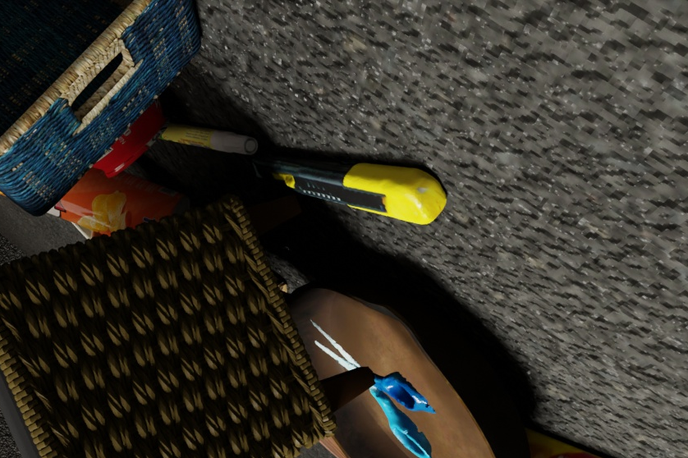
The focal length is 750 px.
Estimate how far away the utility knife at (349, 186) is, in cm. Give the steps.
Opposite edges: (255, 158), (445, 206)
Actual size parallel to the image plane: about 11.4 cm
Apparent size = sqrt((445 - 255)^2 + (206 - 158)^2) = 196 px
Distance from the camera = focal length * actual size / apparent size = 750 * 11.4 / 196 = 43.6 cm
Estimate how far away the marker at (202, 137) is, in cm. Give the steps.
Opposite edges: (162, 131), (258, 147)
Actual size parallel to the image plane: about 6.9 cm
Apparent size = sqrt((258 - 162)^2 + (147 - 131)^2) = 97 px
Distance from the camera = focal length * actual size / apparent size = 750 * 6.9 / 97 = 53.4 cm
